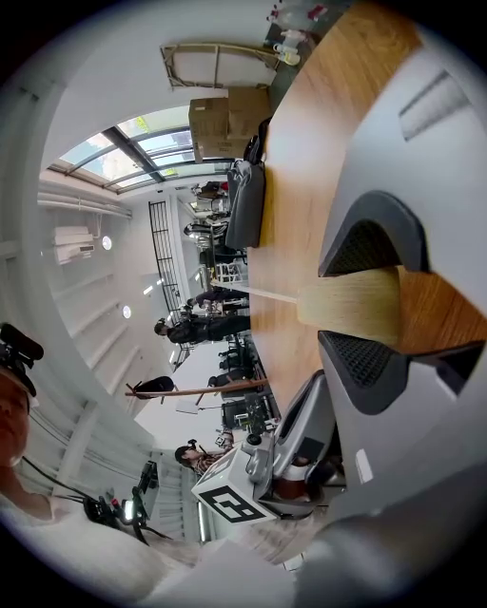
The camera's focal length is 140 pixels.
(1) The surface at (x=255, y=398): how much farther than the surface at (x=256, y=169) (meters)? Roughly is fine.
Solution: The extra depth of the surface at (x=255, y=398) over the surface at (x=256, y=169) is 1.1 m.
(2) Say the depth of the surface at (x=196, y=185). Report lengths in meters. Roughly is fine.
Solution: The camera sees the surface at (x=196, y=185) at a depth of 4.0 m.
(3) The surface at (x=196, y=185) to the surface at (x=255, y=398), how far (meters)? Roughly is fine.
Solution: The distance from the surface at (x=196, y=185) to the surface at (x=255, y=398) is 6.0 m.
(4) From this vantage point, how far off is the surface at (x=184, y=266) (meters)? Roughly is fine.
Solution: Measured from the camera, the surface at (x=184, y=266) is 5.7 m away.
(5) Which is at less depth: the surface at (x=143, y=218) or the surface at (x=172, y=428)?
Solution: Between the surface at (x=143, y=218) and the surface at (x=172, y=428), the one closer to the camera is the surface at (x=172, y=428).
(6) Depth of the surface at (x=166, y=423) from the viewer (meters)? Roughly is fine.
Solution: In camera coordinates, the surface at (x=166, y=423) has a depth of 2.3 m.
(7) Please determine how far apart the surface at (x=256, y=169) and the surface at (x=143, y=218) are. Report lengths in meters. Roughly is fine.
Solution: The surface at (x=143, y=218) lies at a distance from the surface at (x=256, y=169) of about 6.8 m.
